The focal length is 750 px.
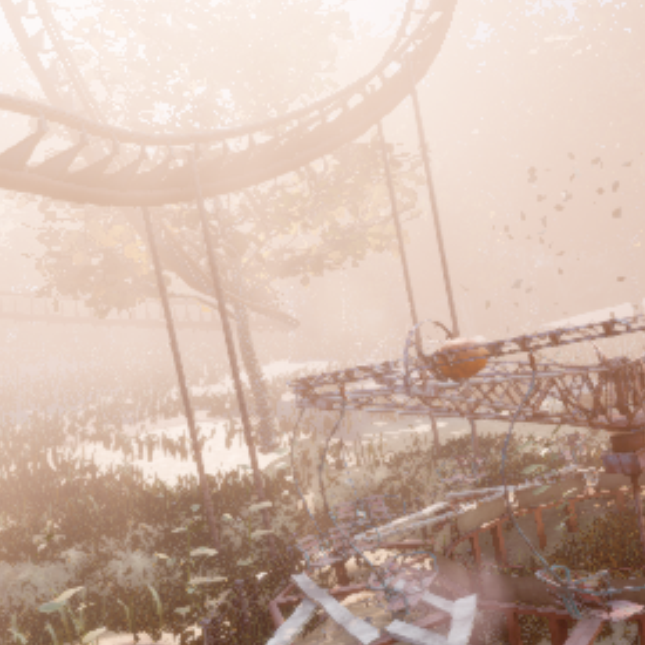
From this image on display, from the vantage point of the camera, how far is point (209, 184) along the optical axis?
19.1 metres

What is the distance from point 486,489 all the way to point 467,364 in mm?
9596

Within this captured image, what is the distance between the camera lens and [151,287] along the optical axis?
1257 inches

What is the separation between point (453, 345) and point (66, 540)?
593 inches

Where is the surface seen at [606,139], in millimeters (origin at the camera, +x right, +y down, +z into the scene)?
(23472, -14497, 62249)

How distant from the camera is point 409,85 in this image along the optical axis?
76.4 ft

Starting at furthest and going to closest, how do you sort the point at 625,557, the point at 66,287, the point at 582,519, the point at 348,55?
the point at 348,55, the point at 66,287, the point at 582,519, the point at 625,557

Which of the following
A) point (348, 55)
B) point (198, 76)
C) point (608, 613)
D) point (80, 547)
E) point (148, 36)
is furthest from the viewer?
point (348, 55)

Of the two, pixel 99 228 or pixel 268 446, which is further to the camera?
pixel 268 446

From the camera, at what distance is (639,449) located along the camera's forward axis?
35.4ft

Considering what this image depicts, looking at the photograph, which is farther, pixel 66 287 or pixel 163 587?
pixel 66 287

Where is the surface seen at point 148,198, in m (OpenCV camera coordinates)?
(-3.71, -2.56, 17.68)

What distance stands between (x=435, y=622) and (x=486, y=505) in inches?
194

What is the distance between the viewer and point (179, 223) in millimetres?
28315

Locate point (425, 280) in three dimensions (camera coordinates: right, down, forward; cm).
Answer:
(1016, -354, 7228)

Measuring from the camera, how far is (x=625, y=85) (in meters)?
74.3

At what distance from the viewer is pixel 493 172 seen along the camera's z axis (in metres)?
69.5

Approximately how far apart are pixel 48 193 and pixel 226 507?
917 centimetres

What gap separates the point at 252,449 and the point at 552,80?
70.2 m

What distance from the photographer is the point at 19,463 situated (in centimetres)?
3059

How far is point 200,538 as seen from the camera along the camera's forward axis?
774 inches

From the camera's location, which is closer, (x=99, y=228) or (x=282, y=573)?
(x=282, y=573)

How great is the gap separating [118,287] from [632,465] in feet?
84.2
